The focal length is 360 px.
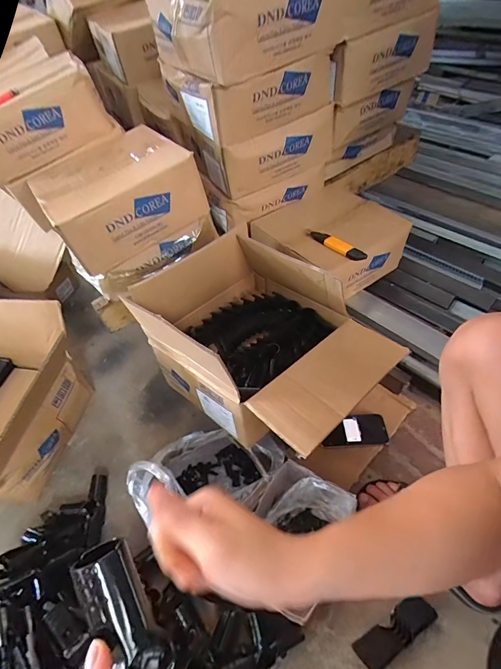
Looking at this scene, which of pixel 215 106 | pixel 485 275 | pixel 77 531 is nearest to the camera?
pixel 77 531

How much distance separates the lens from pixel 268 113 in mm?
844

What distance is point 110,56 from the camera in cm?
121.2

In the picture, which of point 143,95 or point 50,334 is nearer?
point 50,334

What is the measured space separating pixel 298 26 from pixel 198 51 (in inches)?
8.62

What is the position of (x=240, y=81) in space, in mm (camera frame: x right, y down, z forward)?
(-20, -518, 749)

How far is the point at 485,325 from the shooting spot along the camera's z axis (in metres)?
0.421

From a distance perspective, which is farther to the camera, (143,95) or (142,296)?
(143,95)

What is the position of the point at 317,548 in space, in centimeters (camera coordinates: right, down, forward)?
(5.1, 16.3, 27.9)

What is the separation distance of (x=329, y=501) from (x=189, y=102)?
0.883 m

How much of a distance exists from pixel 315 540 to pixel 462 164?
173.5 cm

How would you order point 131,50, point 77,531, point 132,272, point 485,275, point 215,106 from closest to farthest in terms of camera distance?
point 77,531
point 215,106
point 132,272
point 485,275
point 131,50

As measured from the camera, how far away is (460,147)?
1562 millimetres

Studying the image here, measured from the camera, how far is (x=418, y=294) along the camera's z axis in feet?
3.219

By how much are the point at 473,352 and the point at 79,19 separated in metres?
1.652

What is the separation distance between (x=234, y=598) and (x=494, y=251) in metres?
1.113

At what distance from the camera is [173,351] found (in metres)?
0.710

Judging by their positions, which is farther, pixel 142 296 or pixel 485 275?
pixel 485 275

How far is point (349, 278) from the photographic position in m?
0.886

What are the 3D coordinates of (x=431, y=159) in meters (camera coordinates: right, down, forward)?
(0.760, -0.735, 1.533)

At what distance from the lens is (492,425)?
1.473 feet

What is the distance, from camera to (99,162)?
0.886 m

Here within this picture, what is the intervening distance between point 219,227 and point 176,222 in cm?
18.4
